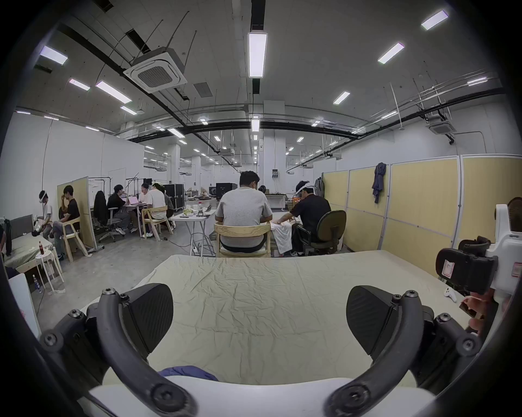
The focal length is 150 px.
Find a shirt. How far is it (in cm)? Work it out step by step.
Position in the image: (312, 207)
Edge pixels: (302, 223), (320, 196)
Size in the image = sqrt((320 - 302)^2 + (223 - 196)^2) = 32 px
Actual size ≈ 41.1 cm
Distance = focal length * actual size / size in the image = 150 * 41.1 / 32 = 192.7 cm
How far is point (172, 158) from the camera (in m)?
6.601
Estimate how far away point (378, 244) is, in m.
1.608
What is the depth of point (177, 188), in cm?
621.4
